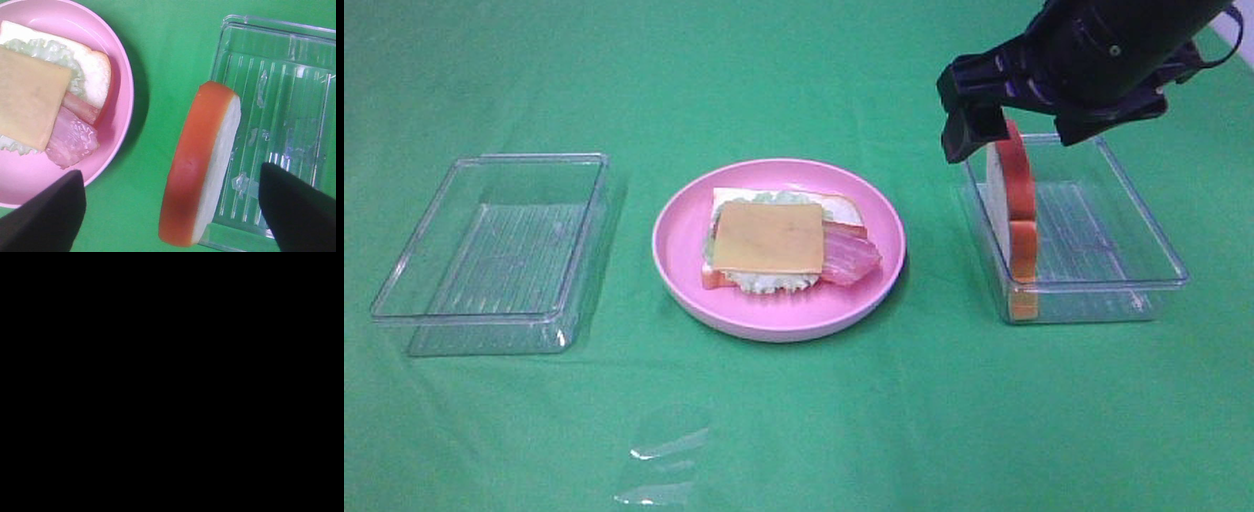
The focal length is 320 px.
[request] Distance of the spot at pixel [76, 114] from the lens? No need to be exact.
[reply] Roughly 11 in.
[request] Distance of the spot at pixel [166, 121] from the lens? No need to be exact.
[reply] Roughly 12 in.
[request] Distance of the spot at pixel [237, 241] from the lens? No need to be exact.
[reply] Roughly 11 in.
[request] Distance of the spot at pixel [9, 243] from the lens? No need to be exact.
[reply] Roughly 3 in.
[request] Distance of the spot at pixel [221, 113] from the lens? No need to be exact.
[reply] Roughly 7 in.
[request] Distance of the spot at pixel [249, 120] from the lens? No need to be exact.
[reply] Roughly 12 in.
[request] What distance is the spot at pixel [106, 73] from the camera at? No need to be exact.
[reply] I'd estimate 11 in.
